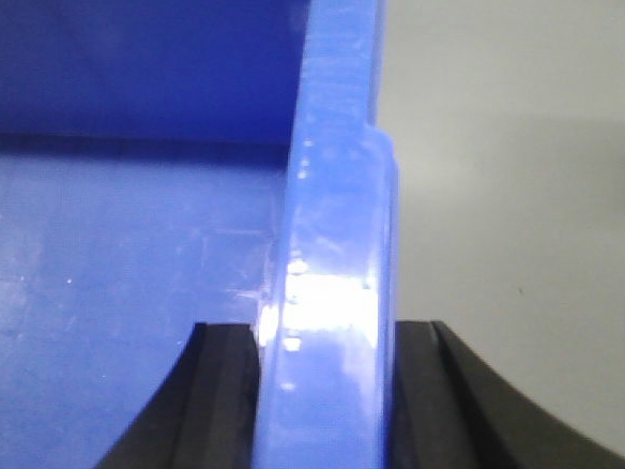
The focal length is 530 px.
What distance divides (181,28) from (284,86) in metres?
0.056

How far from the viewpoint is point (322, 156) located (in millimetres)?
113

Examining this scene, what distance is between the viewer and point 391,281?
0.101 m

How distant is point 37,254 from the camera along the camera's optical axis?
11.69 inches

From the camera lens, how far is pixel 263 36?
0.761ft

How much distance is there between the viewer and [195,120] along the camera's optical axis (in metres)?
0.292

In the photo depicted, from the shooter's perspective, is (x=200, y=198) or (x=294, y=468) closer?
(x=294, y=468)

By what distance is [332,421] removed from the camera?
0.086m

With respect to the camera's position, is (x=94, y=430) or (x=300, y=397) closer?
(x=300, y=397)

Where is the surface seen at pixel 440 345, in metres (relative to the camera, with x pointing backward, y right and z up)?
(-0.103, 0.024, -0.021)

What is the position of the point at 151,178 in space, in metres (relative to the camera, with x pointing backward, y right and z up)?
(-0.308, -0.094, 0.033)

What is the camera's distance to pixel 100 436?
25.5 cm

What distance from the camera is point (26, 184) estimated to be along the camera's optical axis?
316 mm

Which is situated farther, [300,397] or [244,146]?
[244,146]

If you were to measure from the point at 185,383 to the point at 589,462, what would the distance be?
6.1 centimetres

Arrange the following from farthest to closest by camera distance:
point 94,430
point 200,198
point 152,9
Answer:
point 200,198
point 94,430
point 152,9

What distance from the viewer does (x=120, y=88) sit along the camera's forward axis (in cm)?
27.4

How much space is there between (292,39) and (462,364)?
178 millimetres

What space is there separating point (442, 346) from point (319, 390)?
2.8cm

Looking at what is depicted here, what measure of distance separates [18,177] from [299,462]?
0.988 ft

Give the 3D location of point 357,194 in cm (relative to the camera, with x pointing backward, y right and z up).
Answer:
(-10.7, 0.9, 0.8)

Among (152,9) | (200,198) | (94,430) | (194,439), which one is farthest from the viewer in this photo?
(200,198)
